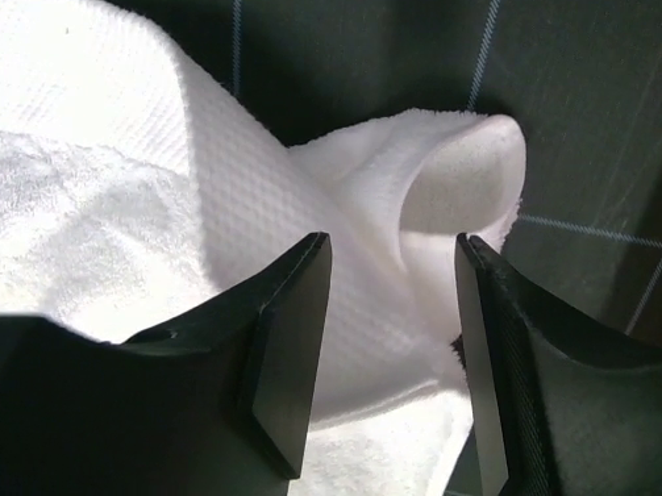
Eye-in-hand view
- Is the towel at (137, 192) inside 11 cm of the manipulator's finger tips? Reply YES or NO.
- NO
